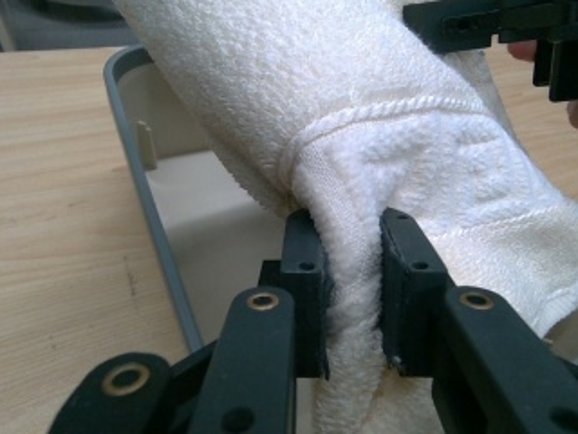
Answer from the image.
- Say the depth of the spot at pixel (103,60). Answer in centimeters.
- 39.0 cm
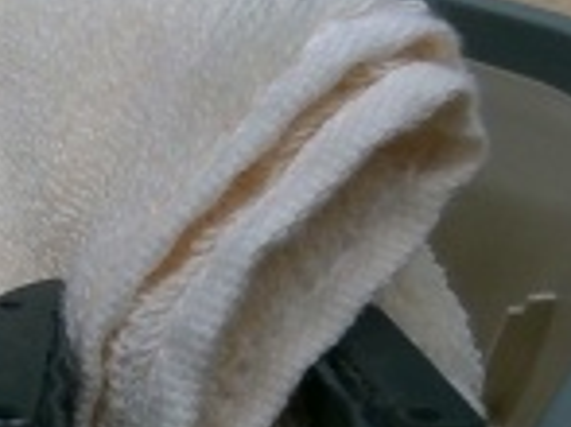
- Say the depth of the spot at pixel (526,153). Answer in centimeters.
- 17.2 cm
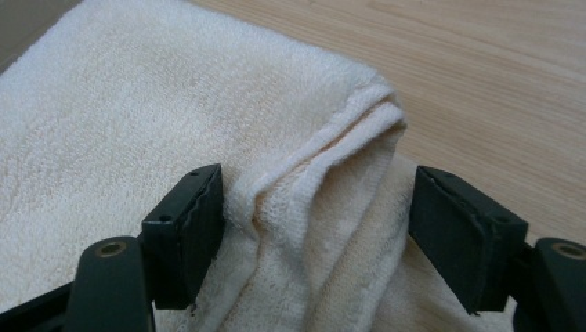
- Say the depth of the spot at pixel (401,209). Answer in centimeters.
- 9.8 cm
